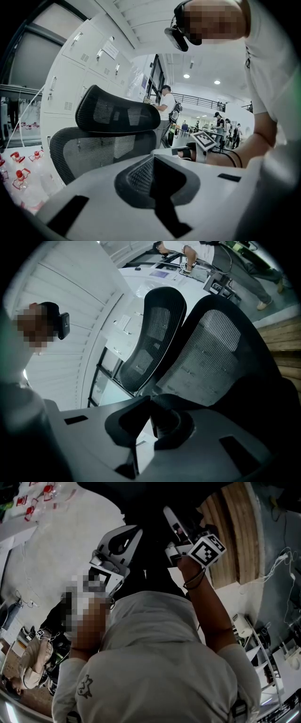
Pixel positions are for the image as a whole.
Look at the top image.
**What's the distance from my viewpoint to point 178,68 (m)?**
I'd estimate 4.439 m.

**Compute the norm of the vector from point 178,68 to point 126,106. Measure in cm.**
My estimate is 602.9 cm.

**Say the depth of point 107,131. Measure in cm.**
19.9 cm from the camera.

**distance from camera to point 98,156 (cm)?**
Looks like 20.7 cm.

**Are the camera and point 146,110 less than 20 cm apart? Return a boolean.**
False

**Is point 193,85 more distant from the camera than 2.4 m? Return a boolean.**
True

